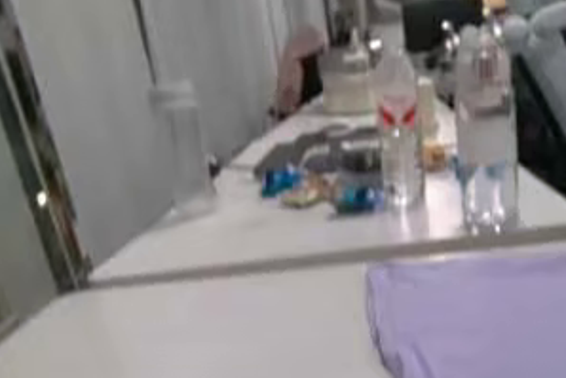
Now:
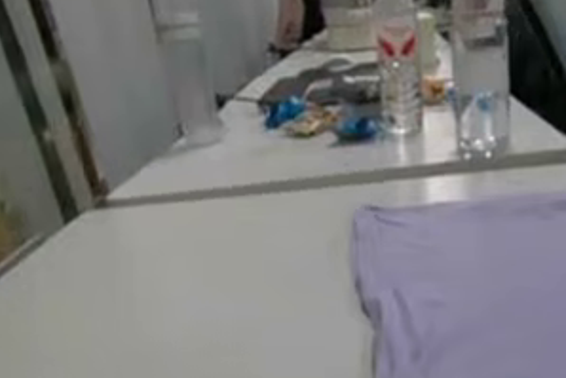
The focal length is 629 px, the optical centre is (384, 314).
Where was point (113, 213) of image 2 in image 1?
[96, 293]
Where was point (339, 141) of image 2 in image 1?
[337, 212]
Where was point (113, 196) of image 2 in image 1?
[95, 275]
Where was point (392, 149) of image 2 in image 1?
[393, 221]
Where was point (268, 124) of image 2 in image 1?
[264, 193]
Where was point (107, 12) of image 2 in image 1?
[107, 80]
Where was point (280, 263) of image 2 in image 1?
[272, 359]
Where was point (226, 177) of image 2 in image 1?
[218, 253]
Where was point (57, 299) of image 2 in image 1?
out of view
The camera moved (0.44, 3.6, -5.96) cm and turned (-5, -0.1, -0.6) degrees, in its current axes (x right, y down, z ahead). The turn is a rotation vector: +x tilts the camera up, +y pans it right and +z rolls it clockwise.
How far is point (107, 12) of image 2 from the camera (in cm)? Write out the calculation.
Match in image 1: (107, 80)
Lens distortion: small
Corrected for the turn = (107, 80) rotated by (5, 0.1, 0.6) degrees = (101, 12)
Parallax in x = 101 - 107 = -6 px, too small to triangulate
Depth by eye ≈ 238.0 cm
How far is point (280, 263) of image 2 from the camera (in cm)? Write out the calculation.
Match in image 1: (272, 359)
Lens distortion: small
Corrected for the turn = (272, 359) rotated by (5, 0.1, 0.6) degrees = (273, 303)
Parallax in y = 303 - 263 = 40 px
Pixels from centre = 303 - 314 = -11 px
Depth = (focal length * move down - pixels from centre * move ahead) / parallax = (629 * 3.6 - (-11) * (-5.96)) / 40 = (2264.4 - 65.56) / 40 = 2198.84 / 40 = 55.0 cm
